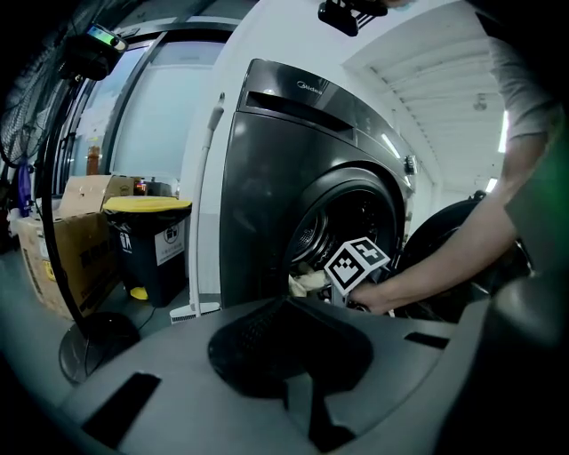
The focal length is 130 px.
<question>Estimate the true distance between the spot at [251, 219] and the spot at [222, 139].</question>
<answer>Roughly 0.858 metres in a straight line.</answer>
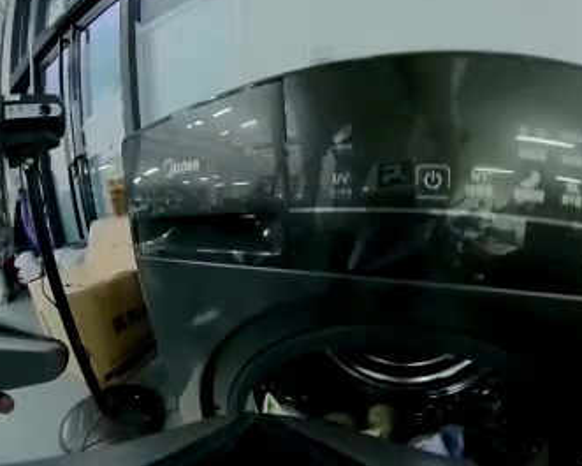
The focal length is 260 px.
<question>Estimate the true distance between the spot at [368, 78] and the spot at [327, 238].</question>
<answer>Roughly 0.098 metres in a straight line.</answer>
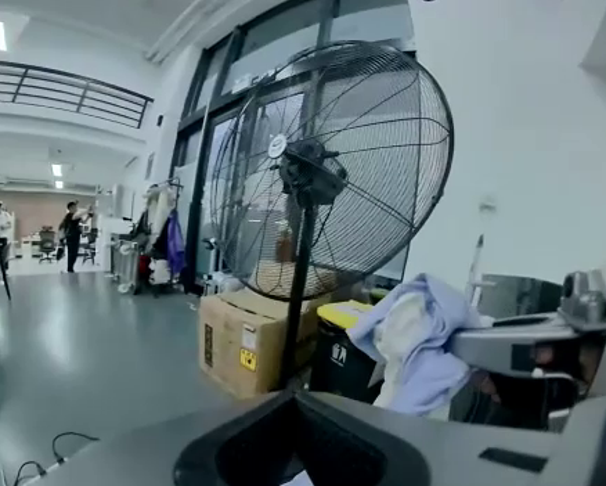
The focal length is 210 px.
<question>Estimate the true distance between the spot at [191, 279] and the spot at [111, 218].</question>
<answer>Roughly 2.599 metres in a straight line.</answer>
